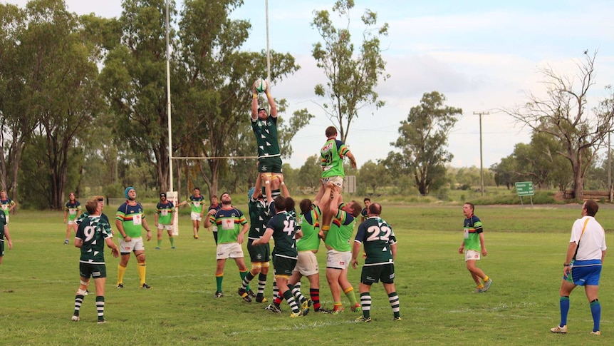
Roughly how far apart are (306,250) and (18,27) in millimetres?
64124

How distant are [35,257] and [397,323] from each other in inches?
655

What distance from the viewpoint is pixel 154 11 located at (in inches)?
2496

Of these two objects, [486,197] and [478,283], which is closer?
[478,283]

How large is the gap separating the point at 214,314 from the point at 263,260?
6.53 ft

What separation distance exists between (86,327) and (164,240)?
21324 millimetres

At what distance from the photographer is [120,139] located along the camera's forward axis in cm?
6638

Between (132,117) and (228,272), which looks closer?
(228,272)

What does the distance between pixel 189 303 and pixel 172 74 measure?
5348 centimetres

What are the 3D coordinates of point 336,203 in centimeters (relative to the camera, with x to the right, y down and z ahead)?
(60, 62, 1423)

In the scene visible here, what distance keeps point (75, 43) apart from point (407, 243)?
50.3 meters

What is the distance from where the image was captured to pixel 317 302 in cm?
1367

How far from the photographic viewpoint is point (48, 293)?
16.2 m

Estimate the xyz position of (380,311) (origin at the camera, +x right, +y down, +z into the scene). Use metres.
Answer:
(1.43, 2.70, 13.74)

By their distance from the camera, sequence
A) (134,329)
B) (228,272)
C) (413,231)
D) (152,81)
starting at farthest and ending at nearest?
(152,81) > (413,231) > (228,272) > (134,329)

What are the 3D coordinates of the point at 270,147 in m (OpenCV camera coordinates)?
(-0.84, -0.59, 16.11)

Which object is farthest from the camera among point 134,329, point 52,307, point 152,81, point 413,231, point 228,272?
point 152,81

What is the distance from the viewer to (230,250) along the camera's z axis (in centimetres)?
1545

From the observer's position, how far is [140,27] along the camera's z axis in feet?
208

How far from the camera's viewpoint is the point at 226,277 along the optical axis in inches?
749

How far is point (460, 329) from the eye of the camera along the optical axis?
1191 cm

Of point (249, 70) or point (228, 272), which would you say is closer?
point (228, 272)

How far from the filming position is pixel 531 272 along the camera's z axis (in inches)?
779
